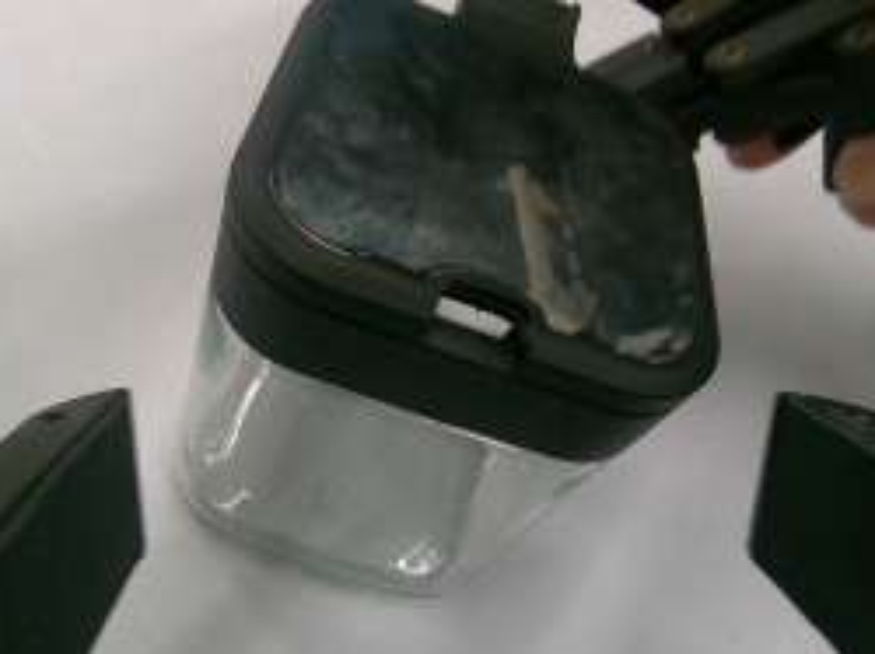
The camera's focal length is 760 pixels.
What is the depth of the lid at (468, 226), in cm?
11.1
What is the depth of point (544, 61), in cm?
13.6
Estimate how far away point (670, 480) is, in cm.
21.0
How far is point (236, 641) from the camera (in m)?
0.15
